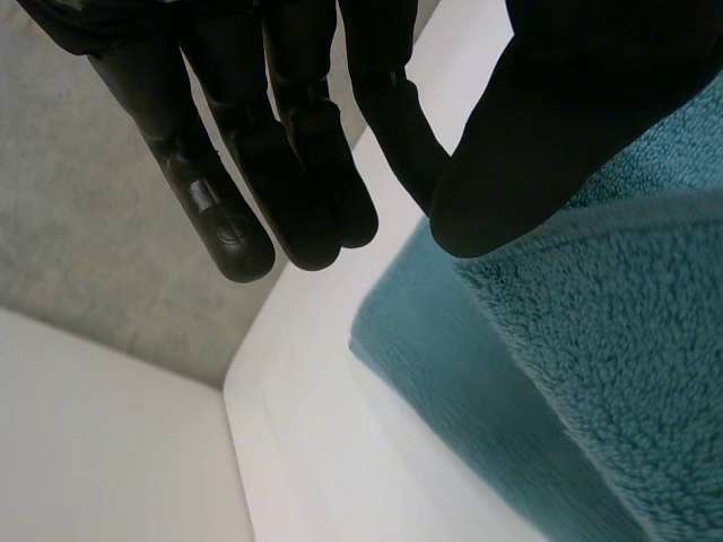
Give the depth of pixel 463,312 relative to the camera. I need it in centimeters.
28.7 cm

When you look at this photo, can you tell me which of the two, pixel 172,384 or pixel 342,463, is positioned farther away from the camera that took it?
pixel 172,384

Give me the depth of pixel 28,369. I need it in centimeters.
44.8 cm

